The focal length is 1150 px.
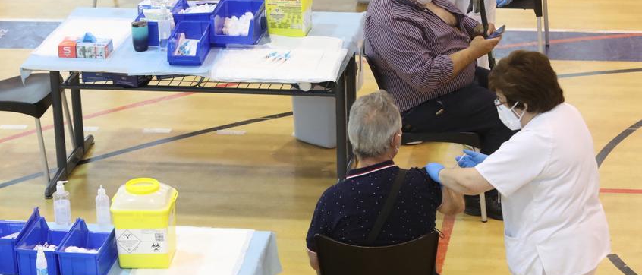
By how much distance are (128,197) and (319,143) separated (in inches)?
106

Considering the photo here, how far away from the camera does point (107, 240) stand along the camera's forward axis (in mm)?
4139

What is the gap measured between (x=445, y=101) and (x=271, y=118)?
1.70 meters

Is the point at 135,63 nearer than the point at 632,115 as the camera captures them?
Yes

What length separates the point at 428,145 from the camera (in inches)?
265

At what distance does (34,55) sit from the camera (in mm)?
5991

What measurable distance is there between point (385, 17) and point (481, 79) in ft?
2.61

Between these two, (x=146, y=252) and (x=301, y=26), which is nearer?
(x=146, y=252)

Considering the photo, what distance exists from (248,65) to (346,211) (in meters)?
2.07

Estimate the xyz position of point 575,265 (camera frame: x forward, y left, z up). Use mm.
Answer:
(3993, -871, -437)

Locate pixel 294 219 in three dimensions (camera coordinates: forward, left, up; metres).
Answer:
(5.96, 0.14, -0.42)

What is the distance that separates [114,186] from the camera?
6289mm

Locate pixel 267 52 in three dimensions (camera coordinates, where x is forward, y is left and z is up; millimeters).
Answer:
(5978, 278, 440)

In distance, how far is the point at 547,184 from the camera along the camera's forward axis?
392cm

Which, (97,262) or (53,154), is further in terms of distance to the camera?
(53,154)

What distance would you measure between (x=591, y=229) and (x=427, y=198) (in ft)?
1.88

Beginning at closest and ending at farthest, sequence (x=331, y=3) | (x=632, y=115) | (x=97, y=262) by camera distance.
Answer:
1. (x=97, y=262)
2. (x=632, y=115)
3. (x=331, y=3)

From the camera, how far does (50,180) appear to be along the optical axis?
20.7 feet

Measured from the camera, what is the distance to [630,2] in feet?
29.0

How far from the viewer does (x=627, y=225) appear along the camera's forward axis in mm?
5806

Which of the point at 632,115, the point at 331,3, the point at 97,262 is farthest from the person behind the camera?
the point at 331,3

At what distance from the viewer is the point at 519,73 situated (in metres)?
4.00

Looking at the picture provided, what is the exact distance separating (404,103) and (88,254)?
2141 mm
